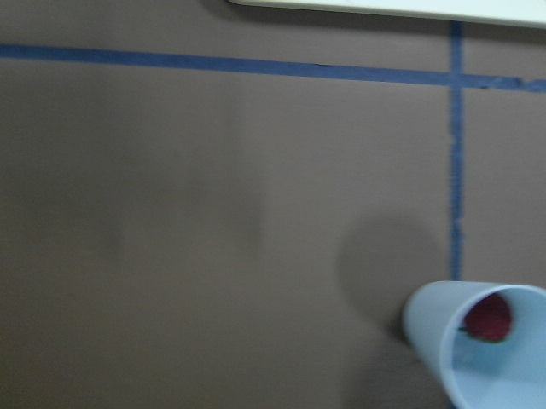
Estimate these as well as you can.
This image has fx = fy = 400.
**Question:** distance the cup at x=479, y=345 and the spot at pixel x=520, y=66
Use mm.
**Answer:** They're about 203 mm apart.

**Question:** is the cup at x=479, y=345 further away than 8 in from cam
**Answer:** Yes.

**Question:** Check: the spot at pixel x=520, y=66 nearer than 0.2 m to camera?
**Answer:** No.

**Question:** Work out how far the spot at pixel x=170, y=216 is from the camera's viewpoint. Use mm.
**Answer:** I'd say 277 mm.

